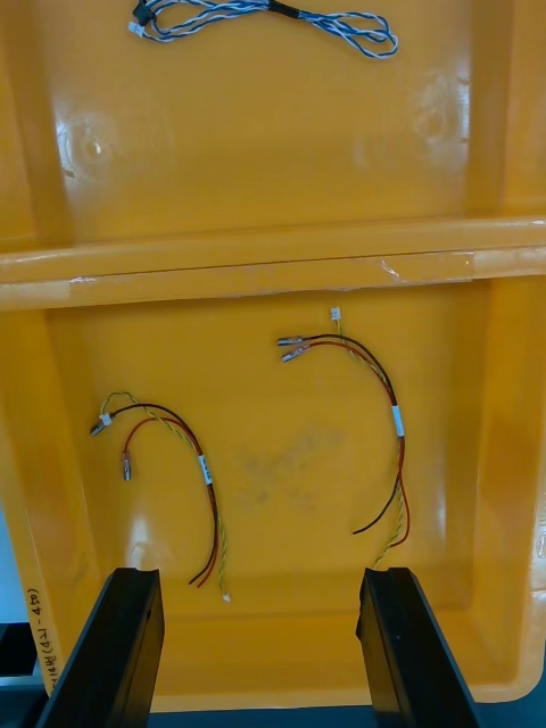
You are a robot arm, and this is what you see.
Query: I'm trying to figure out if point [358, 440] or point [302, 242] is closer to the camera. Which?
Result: Point [302, 242].
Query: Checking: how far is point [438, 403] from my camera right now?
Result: About 31.9 centimetres.
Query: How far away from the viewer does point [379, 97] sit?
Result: About 26.7 centimetres.
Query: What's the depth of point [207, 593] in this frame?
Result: About 36.5 centimetres.
